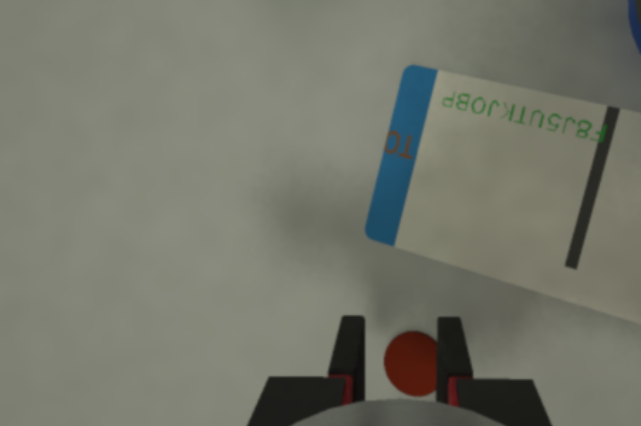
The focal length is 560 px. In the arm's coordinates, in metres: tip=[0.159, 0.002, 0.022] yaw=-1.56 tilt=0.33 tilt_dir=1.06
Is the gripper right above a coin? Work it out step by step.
Coin: at (412, 362)
Going straight down, the gripper lands at: (423, 335)
Error right in the picture ~ -0.003 m
Error up in the picture ~ -0.008 m
Picture right, in the arm's axes = (cos(yaw), sin(yaw)) = (cos(-1.56), sin(-1.56)) = (0.011, -1.000)
Picture up, in the arm's axes = (-sin(yaw), cos(yaw)) = (1.000, 0.011)
Move = error right * picture right + error up * picture up = -0.003 * (0.011, -1.000) + (-0.008) * (1.000, 0.011) = (-0.008, 0.003) m
Target = tip + move = (0.159, 0.002) + (-0.008, 0.003) = (0.151, 0.005) m
Length of the move = sqrt((-0.008)**2 + 0.003**2) = 0.009 m
Lined up (within 0.02 m)? 0.009 < 0.02, so yes
